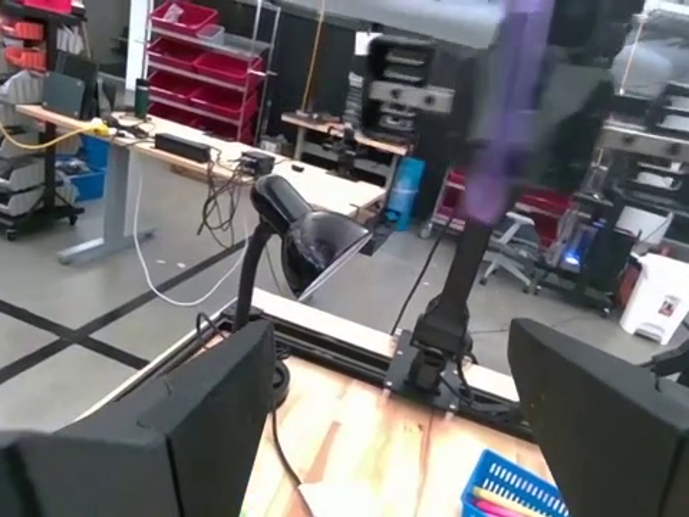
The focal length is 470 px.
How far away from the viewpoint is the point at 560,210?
147.00 inches

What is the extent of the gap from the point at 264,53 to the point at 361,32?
0.990 m

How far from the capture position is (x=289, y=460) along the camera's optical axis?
0.596 m

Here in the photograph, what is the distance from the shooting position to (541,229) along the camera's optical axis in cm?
379.6

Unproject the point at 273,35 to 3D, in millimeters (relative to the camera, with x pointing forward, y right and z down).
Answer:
(4632, -705, -2219)

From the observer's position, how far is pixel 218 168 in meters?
2.085

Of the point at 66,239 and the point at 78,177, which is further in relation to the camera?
the point at 78,177

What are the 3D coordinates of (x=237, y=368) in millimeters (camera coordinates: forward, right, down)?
(80, -18, 19)

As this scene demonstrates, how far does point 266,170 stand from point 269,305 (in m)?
1.296

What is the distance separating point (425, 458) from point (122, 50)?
5.607 m

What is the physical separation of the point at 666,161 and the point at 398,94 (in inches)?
5.51

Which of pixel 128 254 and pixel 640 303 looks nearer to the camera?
pixel 128 254

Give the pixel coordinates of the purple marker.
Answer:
(501, 117)

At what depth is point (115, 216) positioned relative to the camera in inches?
109.11

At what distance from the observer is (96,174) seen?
332.0 centimetres

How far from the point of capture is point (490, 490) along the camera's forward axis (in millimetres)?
586

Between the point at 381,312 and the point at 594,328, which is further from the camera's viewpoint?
the point at 594,328

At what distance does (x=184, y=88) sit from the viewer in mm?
4735
